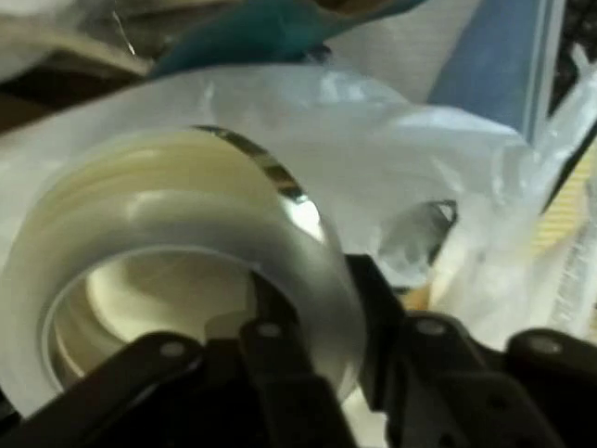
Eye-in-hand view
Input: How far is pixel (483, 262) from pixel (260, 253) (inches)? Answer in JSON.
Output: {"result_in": 7.5}
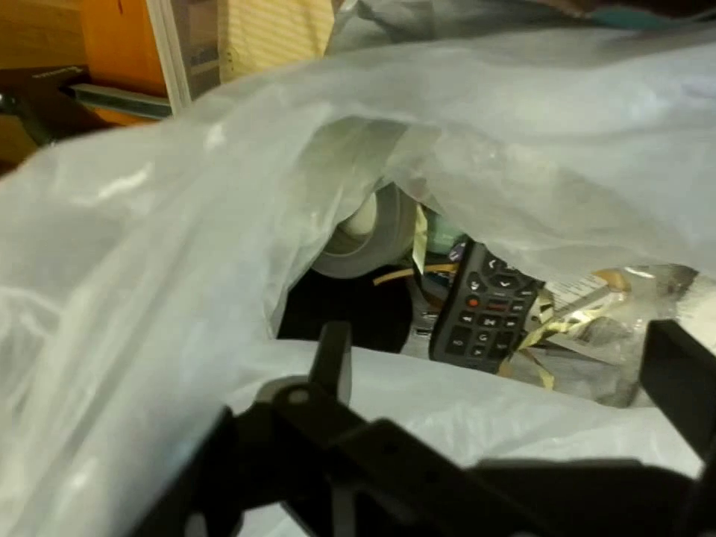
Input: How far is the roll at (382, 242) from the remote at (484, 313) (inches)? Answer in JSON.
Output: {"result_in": 2.7}
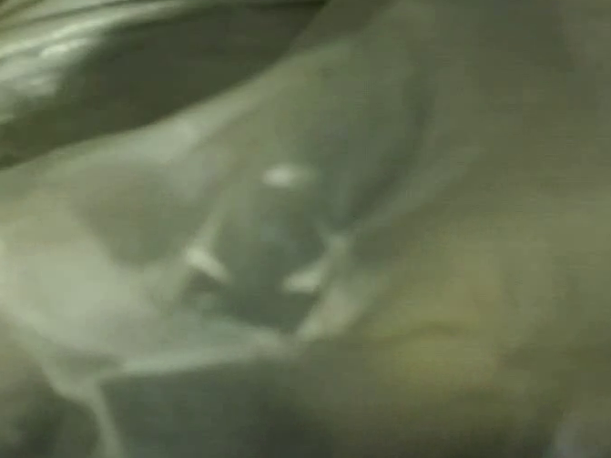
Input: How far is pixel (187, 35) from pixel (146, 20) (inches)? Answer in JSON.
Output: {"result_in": 0.3}
